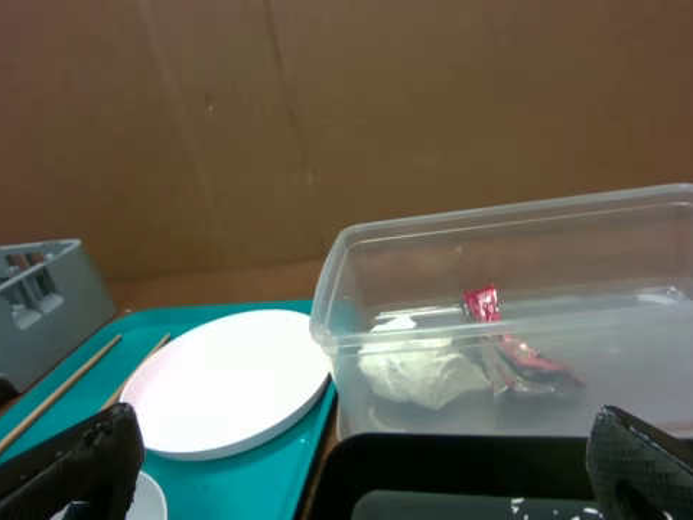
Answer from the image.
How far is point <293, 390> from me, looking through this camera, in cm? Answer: 38.7
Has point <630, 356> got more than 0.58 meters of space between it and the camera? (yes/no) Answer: No.
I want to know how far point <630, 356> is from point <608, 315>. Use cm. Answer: 3.5
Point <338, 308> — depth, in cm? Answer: 35.3
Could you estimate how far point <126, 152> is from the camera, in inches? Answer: 24.7
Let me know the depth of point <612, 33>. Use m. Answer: 0.490
